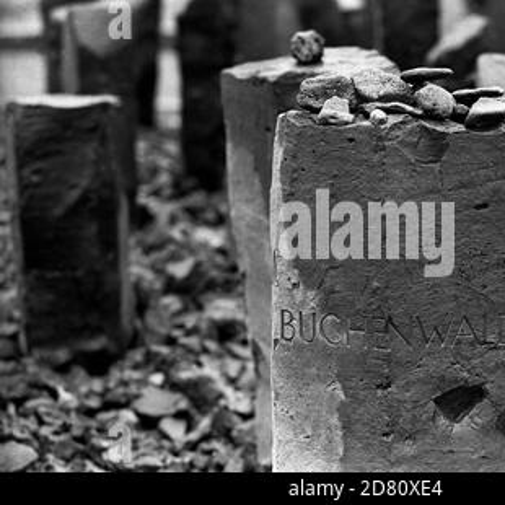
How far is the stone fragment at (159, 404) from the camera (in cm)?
532.8
